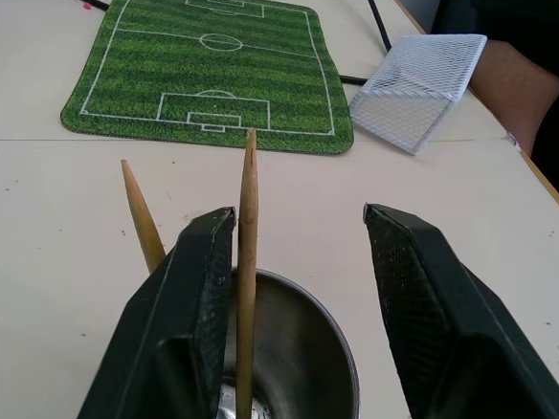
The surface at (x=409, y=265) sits 7.3 cm from the camera.
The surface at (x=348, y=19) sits 43.8 cm from the camera.
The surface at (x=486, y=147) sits 33.5 cm from the camera.
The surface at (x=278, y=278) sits 11.1 cm from the camera.
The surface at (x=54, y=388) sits 15.5 cm from the camera.
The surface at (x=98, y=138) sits 24.4 cm from the camera.
